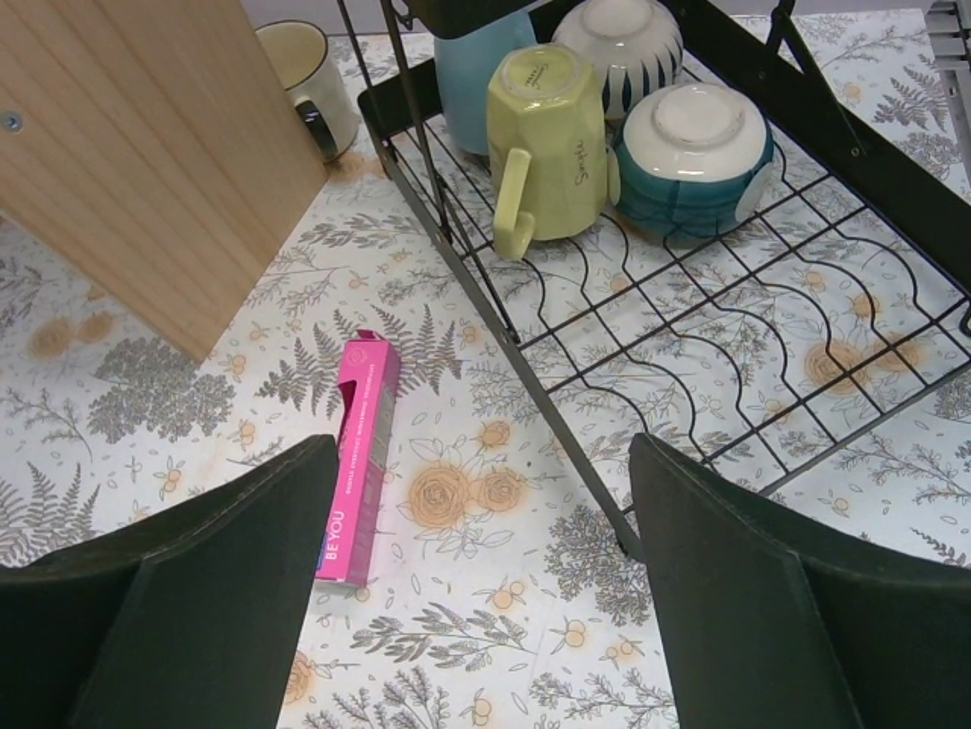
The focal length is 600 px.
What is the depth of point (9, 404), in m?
0.473
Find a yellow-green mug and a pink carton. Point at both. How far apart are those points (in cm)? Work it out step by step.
Yellow-green mug: pixel (543, 113), depth ~ 35.0 cm
Pink carton: pixel (369, 372), depth ~ 39.9 cm
Gap across the image ~ 18.9 cm
Depth gap = 39.9 - 35.0 = 4.9 cm
Total distance = sqrt(gap across the image**2 + depth gap**2) = sqrt(18.9**2 + 4.9**2) = 19.5 cm
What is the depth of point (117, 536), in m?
0.083
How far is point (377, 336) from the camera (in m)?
0.415
